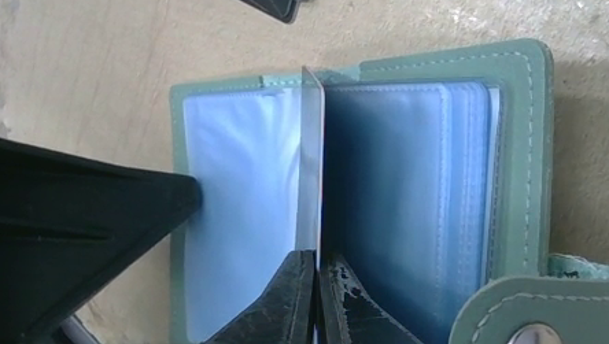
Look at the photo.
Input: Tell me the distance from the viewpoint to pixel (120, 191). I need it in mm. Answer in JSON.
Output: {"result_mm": 201}
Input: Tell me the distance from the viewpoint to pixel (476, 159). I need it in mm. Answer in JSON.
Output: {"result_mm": 123}
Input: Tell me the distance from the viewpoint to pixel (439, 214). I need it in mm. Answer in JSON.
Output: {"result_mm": 132}
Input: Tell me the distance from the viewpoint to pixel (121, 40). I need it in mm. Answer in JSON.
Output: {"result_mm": 261}
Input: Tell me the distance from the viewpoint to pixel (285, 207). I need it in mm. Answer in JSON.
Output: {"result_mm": 180}
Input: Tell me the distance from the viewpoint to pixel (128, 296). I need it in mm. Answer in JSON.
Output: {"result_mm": 273}
